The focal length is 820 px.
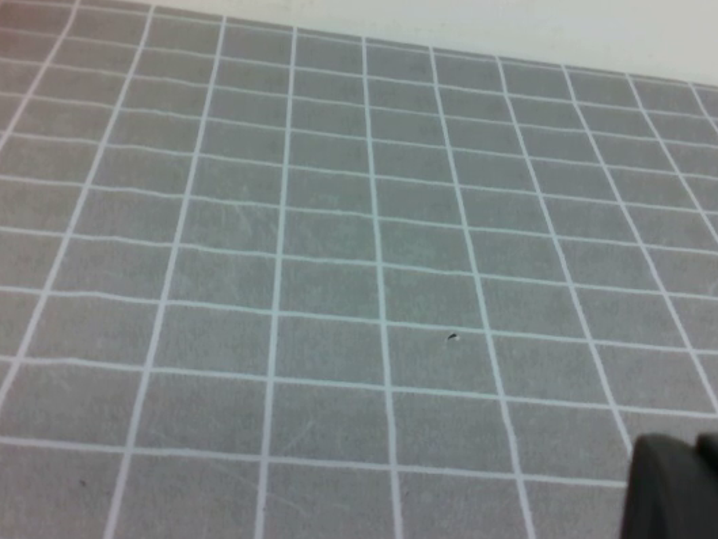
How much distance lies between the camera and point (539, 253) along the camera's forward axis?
1.458ft

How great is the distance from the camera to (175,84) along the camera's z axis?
511mm

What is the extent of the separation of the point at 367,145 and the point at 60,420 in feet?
0.832

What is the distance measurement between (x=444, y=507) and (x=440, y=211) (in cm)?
19.0

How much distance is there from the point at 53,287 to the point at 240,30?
28.1 cm

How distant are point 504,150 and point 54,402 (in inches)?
12.40

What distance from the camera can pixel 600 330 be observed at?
1.330ft

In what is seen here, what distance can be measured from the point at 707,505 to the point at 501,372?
0.282 meters

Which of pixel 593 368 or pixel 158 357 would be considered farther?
pixel 593 368

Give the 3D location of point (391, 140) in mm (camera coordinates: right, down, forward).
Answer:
(20, -79, 505)

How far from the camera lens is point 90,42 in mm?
531

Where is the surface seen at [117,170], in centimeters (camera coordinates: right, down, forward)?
(-12.7, -5.2, 43.7)

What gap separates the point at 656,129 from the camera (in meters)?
0.573

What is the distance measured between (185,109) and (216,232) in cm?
11.5

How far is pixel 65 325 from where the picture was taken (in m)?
0.351

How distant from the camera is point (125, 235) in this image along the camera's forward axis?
0.399 m

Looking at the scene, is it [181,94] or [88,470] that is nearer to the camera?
[88,470]

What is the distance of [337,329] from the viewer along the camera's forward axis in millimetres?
376

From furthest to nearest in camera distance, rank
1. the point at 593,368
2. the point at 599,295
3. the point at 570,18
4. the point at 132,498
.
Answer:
the point at 570,18
the point at 599,295
the point at 593,368
the point at 132,498

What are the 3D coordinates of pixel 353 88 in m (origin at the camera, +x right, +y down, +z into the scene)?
(-0.004, -0.120, 0.546)

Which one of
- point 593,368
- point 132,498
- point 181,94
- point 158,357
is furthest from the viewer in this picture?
point 181,94

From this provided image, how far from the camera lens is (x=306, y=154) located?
0.479m

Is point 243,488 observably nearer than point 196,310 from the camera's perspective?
Yes
